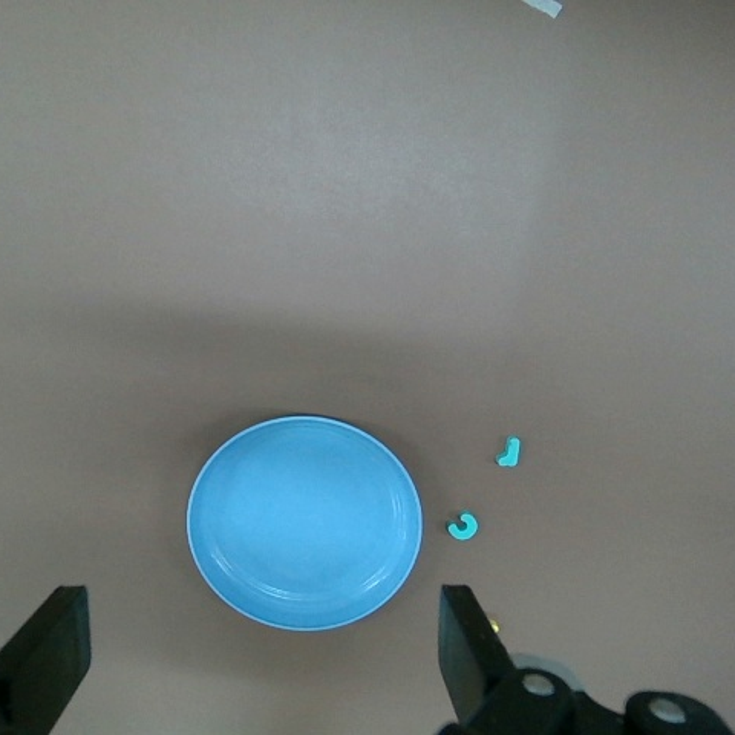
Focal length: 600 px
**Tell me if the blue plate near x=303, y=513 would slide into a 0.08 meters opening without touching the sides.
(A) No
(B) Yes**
A

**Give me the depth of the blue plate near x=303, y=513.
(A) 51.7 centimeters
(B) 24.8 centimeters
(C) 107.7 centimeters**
A

